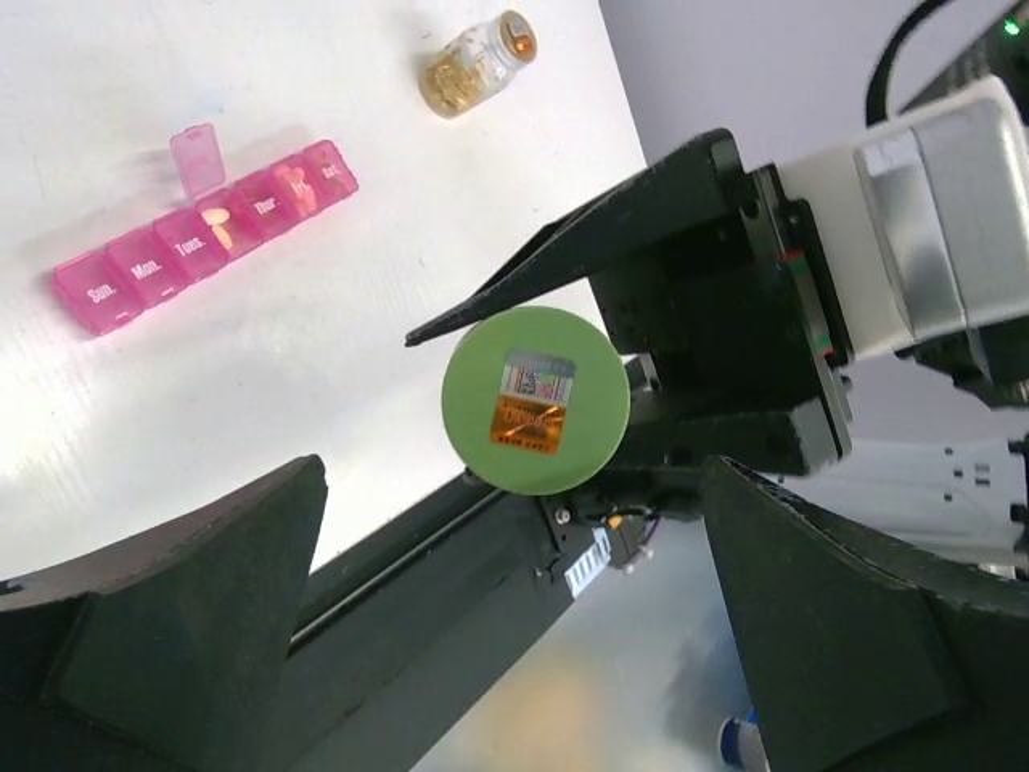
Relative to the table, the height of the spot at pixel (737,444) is 31.4 centimeters.
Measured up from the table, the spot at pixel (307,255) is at 0.0 centimeters.
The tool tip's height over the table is 29.5 centimeters.
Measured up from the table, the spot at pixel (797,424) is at 33.4 centimeters.
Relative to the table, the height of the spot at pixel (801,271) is 33.8 centimeters.
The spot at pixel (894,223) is 37.0 centimeters above the table.
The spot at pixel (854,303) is 34.7 centimeters above the table.
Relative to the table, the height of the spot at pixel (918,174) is 37.6 centimeters.
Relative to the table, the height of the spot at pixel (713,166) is 32.8 centimeters.
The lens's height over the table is 40.5 centimeters.
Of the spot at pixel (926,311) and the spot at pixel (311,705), the spot at pixel (311,705) is lower.
